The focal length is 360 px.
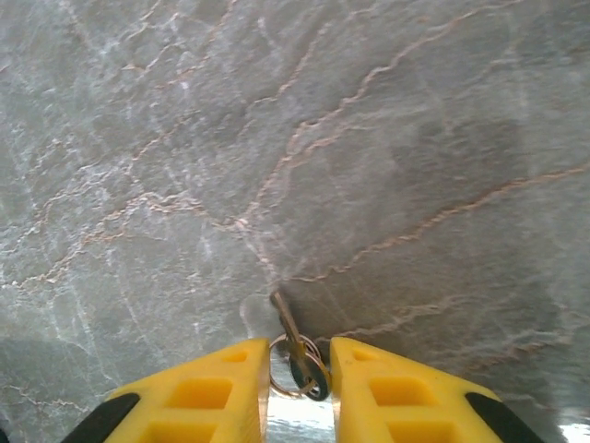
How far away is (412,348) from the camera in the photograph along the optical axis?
0.09 metres

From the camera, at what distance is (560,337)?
2.94 inches

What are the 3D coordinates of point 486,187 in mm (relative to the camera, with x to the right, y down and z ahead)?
(40, -7, 76)

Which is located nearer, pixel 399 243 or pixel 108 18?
pixel 399 243

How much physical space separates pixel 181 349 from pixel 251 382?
5.4 centimetres

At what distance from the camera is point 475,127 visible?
76 mm

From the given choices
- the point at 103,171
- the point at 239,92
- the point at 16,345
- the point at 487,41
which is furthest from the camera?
the point at 16,345

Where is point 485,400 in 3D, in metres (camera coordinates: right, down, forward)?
(0.032, 0.032, 0.062)

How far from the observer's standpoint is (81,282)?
0.415 ft

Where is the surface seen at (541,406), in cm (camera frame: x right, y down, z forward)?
(5.3, 4.1, 7.8)

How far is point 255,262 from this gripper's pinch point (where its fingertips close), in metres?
0.03

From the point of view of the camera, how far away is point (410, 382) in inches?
2.80

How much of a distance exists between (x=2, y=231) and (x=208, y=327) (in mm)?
98

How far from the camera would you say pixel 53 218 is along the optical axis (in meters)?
0.13

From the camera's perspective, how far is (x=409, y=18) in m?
0.08

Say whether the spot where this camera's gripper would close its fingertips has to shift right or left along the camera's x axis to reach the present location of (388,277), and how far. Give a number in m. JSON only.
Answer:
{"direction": "right", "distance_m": 0.021}

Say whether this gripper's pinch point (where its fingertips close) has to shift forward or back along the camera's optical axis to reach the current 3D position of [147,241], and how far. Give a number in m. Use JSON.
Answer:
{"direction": "forward", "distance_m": 0.020}

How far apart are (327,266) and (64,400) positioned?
12.4 cm

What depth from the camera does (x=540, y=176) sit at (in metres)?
0.07

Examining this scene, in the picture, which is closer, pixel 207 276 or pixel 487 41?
pixel 487 41

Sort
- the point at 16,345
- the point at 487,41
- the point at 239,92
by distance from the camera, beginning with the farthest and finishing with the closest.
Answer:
the point at 16,345 > the point at 239,92 > the point at 487,41

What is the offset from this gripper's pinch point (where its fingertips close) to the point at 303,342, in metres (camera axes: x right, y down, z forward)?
(0.001, -0.002, 0.002)

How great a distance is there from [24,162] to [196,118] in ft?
0.25

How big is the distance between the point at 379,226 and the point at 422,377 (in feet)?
0.11

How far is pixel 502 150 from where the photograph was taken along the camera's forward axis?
74 millimetres

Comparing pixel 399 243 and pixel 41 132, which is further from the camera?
pixel 41 132

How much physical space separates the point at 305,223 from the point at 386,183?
2.3 cm
